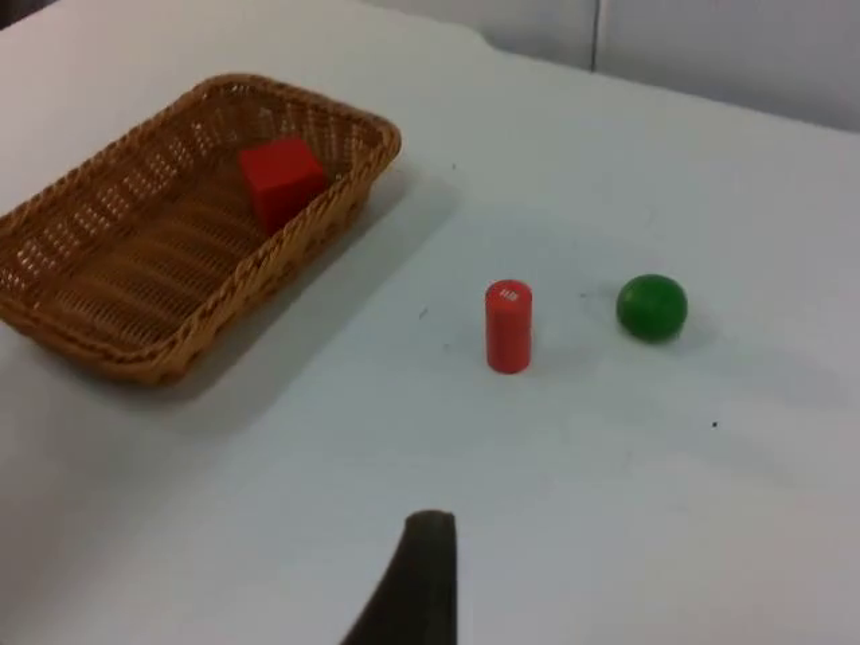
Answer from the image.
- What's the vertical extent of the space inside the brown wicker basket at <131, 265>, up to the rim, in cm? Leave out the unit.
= 5.2
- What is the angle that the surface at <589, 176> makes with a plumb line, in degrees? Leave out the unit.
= 90
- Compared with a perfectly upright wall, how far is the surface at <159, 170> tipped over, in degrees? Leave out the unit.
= 16
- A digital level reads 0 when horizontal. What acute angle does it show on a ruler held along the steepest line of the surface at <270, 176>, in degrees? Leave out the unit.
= 4
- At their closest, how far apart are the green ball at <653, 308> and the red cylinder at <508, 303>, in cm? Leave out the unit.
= 6.2
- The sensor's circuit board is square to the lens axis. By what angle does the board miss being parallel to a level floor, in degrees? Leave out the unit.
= 46
